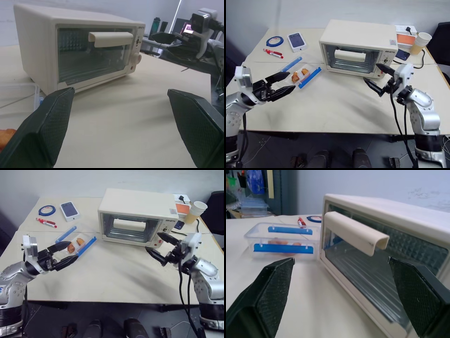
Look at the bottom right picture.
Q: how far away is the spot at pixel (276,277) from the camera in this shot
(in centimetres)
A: 7.2 cm
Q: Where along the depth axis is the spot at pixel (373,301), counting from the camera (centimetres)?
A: 23.7 cm
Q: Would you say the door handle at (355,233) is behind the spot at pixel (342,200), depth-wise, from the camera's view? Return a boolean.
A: false
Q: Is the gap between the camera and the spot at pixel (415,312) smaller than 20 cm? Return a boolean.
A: true
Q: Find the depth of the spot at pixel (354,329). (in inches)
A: 8.9 in
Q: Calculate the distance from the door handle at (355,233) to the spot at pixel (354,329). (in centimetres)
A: 15.8 cm
